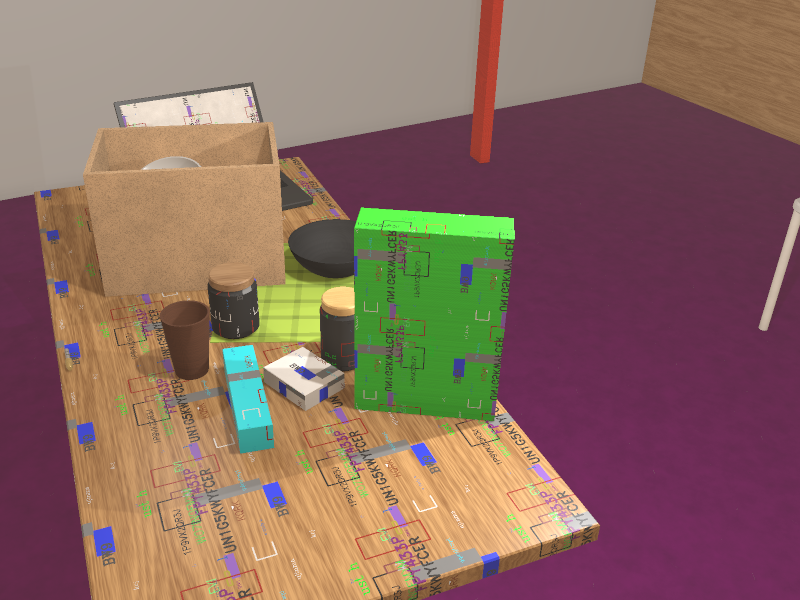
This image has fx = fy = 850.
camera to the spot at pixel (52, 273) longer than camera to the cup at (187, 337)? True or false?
true

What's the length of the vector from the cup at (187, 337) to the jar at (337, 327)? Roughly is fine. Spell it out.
two hundred ten millimetres

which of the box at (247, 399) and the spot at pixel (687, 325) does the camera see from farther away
the spot at pixel (687, 325)

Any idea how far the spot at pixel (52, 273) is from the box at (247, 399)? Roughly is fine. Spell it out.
five hundred fifty-nine millimetres

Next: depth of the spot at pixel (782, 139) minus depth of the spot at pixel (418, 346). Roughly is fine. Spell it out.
three thousand one hundred eighty-five millimetres

